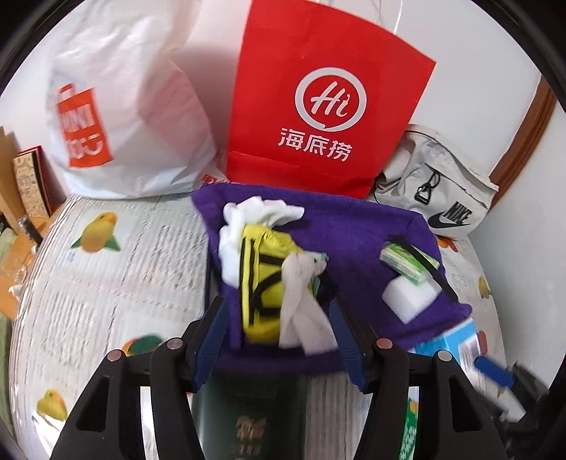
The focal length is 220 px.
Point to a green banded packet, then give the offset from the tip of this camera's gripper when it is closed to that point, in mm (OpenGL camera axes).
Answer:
(407, 260), offset (165, 16, -115)

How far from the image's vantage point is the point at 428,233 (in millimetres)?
300

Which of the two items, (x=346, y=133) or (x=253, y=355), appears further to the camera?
(x=346, y=133)

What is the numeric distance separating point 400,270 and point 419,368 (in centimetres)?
21.4

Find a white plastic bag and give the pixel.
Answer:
(134,106)

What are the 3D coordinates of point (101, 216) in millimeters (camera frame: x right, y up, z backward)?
(-240, 40, -220)

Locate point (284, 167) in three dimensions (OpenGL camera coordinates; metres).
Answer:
(0.007, 0.109, -0.289)

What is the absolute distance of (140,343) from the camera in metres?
0.160

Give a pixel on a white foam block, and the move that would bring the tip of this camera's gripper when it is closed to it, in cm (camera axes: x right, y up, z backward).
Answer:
(407, 294), offset (15.4, -2.4, -9.4)

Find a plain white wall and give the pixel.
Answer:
(212, 46)

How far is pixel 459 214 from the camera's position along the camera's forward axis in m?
0.318

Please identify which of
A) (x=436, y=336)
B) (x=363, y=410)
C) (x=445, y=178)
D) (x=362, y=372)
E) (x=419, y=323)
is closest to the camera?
(x=362, y=372)

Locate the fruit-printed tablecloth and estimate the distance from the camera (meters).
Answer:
(106,269), 0.188 meters

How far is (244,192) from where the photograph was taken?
256 mm

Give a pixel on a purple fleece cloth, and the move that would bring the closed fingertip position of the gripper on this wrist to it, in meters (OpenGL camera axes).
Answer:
(354, 226), offset (0.112, 0.063, -0.179)

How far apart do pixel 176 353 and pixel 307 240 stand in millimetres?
225

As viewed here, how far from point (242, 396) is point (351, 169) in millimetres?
296

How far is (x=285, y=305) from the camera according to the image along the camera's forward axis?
0.170m

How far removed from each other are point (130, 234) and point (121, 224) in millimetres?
24

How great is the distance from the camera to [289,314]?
0.165 m

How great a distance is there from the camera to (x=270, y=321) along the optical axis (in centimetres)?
17.1

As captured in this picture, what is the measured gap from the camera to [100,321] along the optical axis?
156 mm
